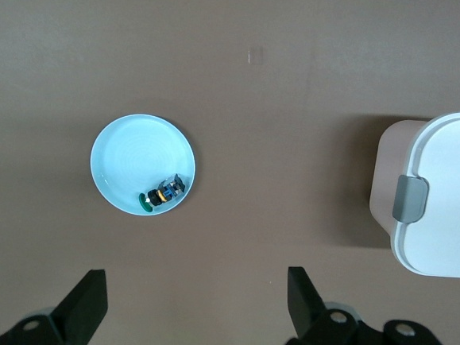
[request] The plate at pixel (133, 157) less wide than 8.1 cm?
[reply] no
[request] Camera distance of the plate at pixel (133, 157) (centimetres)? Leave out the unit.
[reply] 56.3
